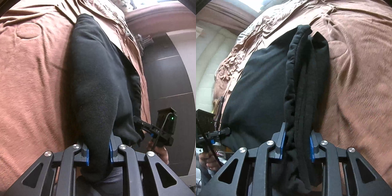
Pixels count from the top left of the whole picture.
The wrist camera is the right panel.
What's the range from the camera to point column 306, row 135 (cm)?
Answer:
9.1 centimeters
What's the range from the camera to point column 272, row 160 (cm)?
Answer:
6.2 centimeters
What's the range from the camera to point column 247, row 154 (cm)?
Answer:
5.9 centimeters
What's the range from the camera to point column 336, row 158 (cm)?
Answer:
5.3 centimeters
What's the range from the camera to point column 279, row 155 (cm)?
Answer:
6.4 centimeters
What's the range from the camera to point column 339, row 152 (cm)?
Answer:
6.1 centimeters
